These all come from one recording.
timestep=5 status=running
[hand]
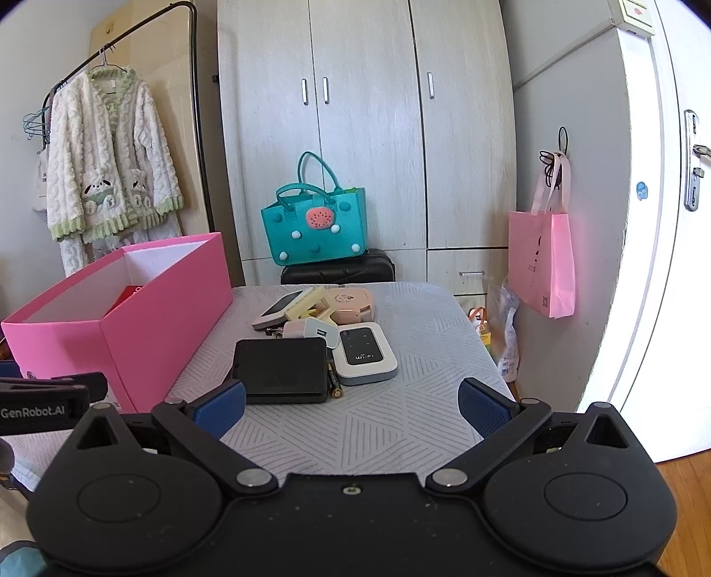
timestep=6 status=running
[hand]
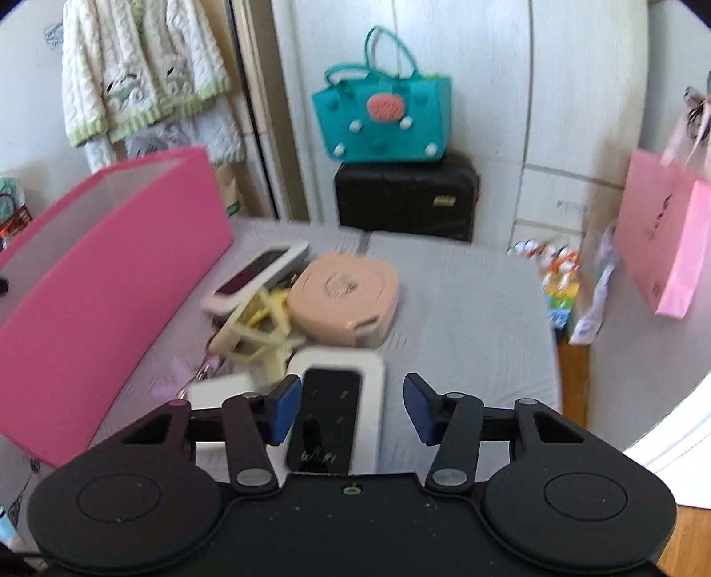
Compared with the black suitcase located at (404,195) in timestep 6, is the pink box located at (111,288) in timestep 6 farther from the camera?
No

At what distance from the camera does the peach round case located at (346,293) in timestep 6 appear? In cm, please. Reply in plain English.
It's roughly 22.0cm from the lens.

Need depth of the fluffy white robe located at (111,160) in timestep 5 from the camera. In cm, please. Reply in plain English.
The camera is 84.0cm from the fluffy white robe located at (111,160) in timestep 5.

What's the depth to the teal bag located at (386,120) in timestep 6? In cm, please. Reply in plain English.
Depth: 65.7cm.

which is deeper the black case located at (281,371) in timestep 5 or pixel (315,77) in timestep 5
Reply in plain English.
My answer is pixel (315,77) in timestep 5.

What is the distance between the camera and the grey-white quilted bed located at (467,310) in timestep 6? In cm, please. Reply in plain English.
The depth is 23.4cm.

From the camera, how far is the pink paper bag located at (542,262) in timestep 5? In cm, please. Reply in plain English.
The pink paper bag located at (542,262) in timestep 5 sits about 75.0cm away.

